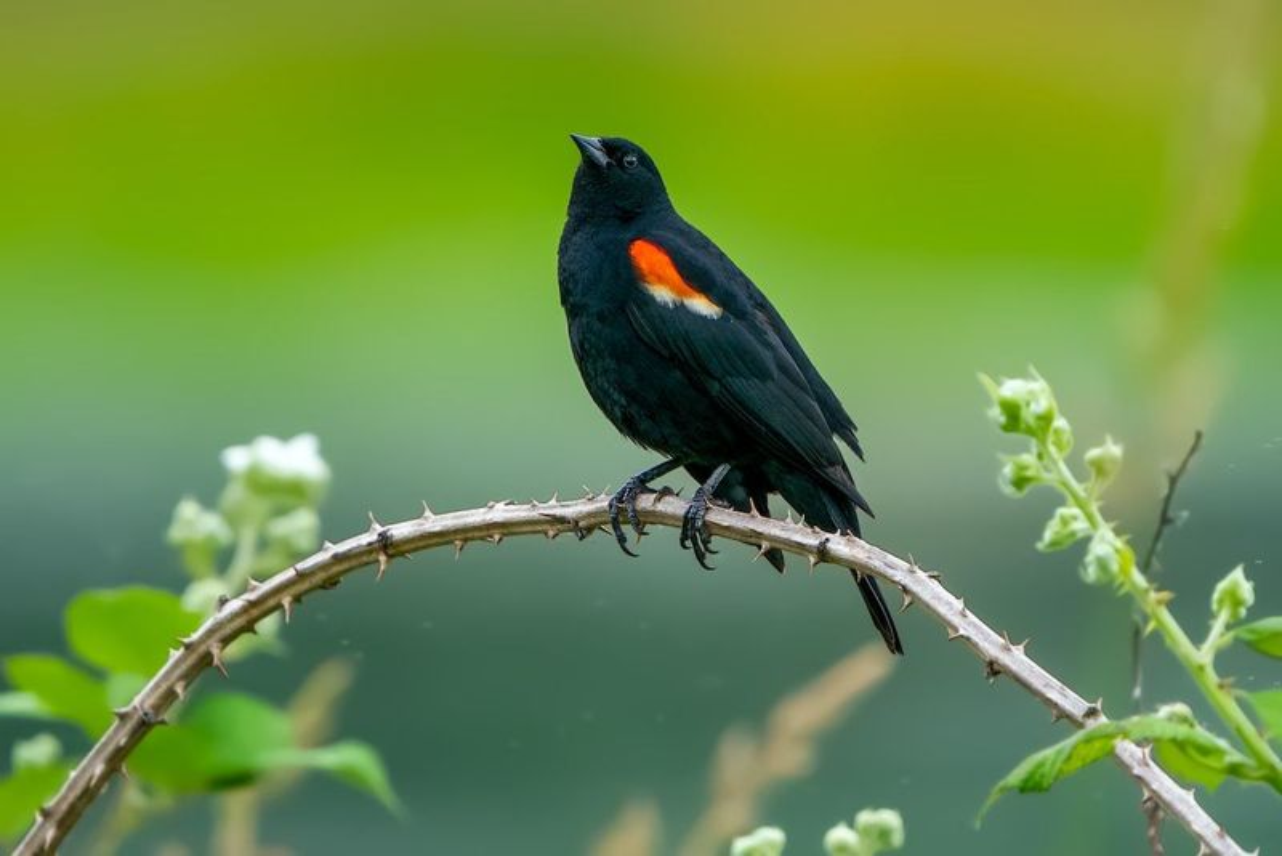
For a 100 mm opening, is the red-winged blackbird narrow enough? -> Yep.
How far apart, point to point, are the green leaf near (x=245, y=751) and the red-winged blackbird near (x=697, y=361), in mm? -> 262 mm.
Out of the red-winged blackbird and the green leaf near (x=245, y=751), which has the greater longest dimension? -> The red-winged blackbird.
